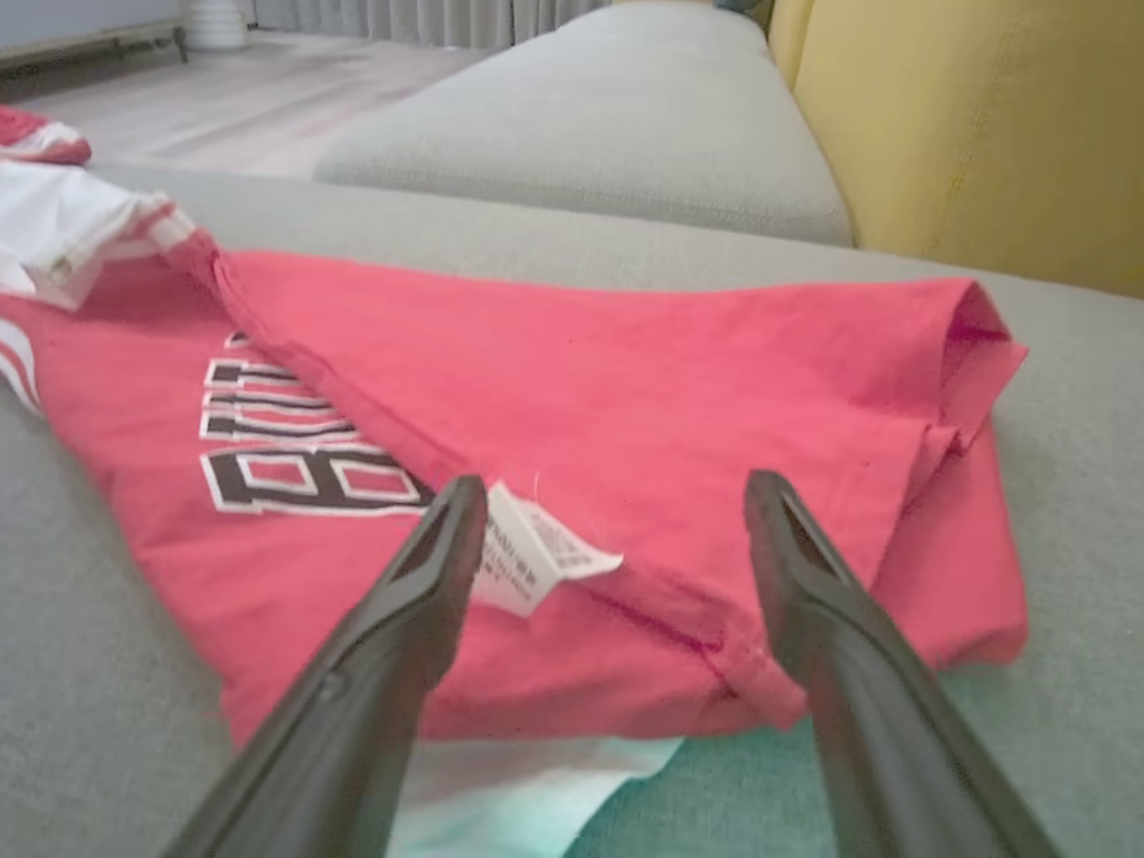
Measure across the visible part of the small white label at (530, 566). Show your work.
True size ≈ 2.4 cm
Edge pixels: (504, 609), (558, 521)
Size in the image = √((558 - 504)² + (609 - 521)²) = 103 px
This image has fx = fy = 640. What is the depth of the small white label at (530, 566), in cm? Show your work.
Distance from the camera = focal length × true size / size in the image = 640 × 2.4 / 103 = 14.9 cm
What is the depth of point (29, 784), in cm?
13.8
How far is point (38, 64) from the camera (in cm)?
244.2
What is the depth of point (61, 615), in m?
0.164
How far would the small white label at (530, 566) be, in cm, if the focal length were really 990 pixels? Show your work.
Distance from the camera = focal length × true size / size in the image = 990 × 2.4 / 103 = 23.1 cm
